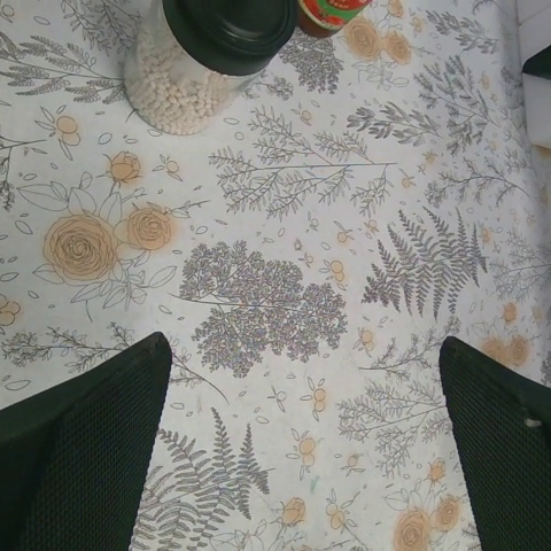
Left or right of the claw is the black lid located at <231, 33>?

left

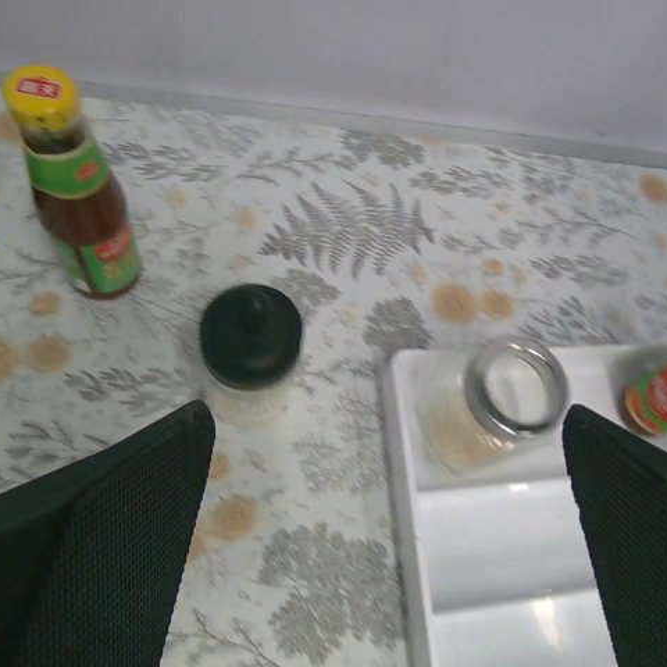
Left or right of the claw is the slim sauce bottle located at <78, 195>?

left

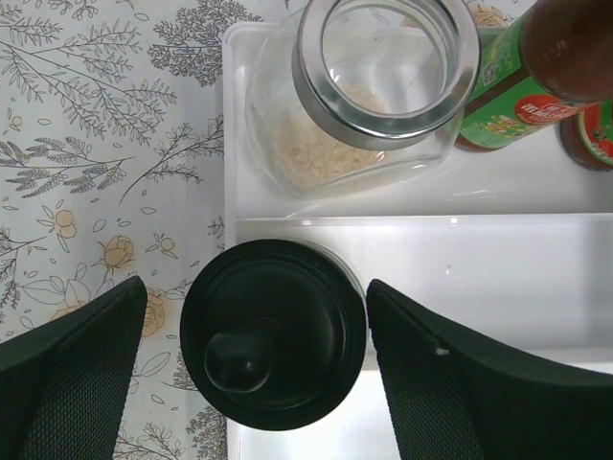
Left or right of the claw is the slim sauce bottle located at <581, 48>?

right

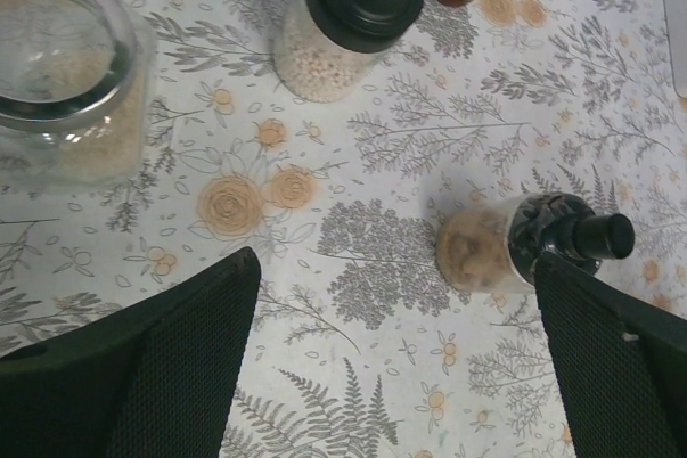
Left or right of the claw is the black-lidded jar located at <358, 0>?

left

